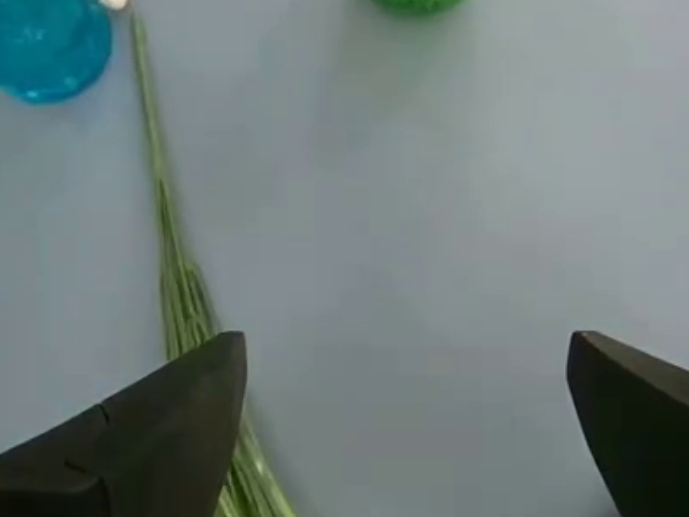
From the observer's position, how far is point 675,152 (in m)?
0.265

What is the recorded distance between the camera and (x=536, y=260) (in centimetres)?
26.0

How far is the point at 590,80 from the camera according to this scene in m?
0.272

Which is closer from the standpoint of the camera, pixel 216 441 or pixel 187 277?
pixel 216 441

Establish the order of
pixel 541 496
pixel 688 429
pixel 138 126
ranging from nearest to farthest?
1. pixel 688 429
2. pixel 541 496
3. pixel 138 126

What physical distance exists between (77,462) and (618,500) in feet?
0.261

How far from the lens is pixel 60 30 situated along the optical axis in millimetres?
244

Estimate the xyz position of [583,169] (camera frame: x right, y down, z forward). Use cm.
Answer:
(11.4, -4.2, 26.6)

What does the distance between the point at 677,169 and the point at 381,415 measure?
0.597 ft

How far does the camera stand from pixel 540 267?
0.260m

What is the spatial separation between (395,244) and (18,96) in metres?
0.190

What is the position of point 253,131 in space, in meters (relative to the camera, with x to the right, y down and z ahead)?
(-0.043, -0.061, 0.275)

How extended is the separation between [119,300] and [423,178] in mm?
153

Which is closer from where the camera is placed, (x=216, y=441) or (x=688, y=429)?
(x=688, y=429)

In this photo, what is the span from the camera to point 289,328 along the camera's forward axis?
0.261 metres

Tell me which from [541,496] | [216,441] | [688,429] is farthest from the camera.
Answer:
[541,496]

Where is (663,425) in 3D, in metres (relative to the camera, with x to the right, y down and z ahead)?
(0.044, 0.023, 0.075)

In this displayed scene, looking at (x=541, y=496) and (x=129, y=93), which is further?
(x=129, y=93)

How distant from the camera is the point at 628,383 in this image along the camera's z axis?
83 mm

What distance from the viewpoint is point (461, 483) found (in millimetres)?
247

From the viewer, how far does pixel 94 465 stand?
2.42 inches

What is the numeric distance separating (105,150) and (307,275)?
115mm

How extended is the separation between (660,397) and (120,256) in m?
0.244
